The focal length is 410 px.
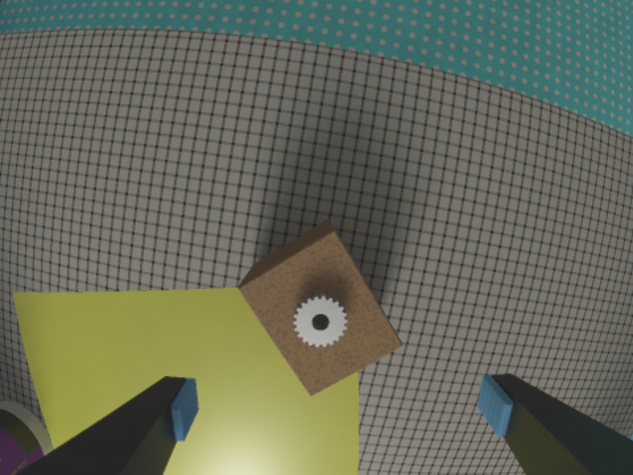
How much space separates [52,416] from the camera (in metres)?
0.255

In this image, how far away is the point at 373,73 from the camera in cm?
23.1

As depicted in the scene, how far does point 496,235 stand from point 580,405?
17.0 centimetres

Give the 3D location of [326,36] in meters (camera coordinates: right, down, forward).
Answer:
(0.035, -0.596, 1.107)

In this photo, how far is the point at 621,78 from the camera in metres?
1.131

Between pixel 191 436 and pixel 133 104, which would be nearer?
pixel 133 104

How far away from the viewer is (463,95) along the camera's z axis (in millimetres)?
233

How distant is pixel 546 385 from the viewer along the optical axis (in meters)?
0.259

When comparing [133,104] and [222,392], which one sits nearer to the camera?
[133,104]

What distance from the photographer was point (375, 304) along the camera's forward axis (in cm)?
18.5

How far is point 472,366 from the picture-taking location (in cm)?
25.5

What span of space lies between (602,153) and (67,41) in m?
0.385

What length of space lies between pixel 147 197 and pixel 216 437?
17.2cm

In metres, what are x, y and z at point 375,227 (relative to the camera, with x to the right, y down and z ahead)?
(0.035, -0.006, 0.242)

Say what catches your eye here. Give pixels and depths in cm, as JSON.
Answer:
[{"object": "gear", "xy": [315, 330], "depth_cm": 17.7}, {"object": "box", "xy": [310, 277], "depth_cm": 18.3}]

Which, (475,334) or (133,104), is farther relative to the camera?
(475,334)

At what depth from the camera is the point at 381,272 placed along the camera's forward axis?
0.246 metres

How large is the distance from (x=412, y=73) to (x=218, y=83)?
11.9 centimetres
